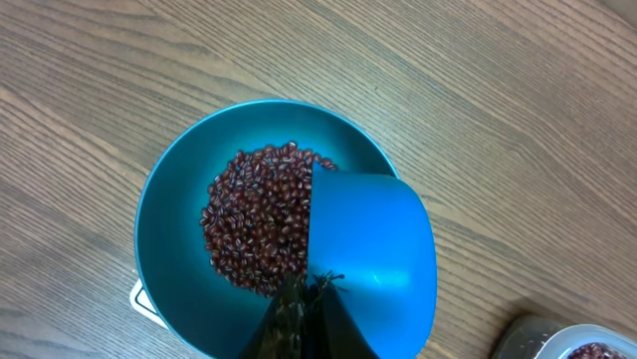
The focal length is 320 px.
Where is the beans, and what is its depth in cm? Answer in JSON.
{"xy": [253, 229], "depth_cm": 24.8}
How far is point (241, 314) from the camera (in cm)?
23.7
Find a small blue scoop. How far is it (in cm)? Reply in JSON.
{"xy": [378, 248], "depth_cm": 11.0}
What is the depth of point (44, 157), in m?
0.28
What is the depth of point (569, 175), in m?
0.32
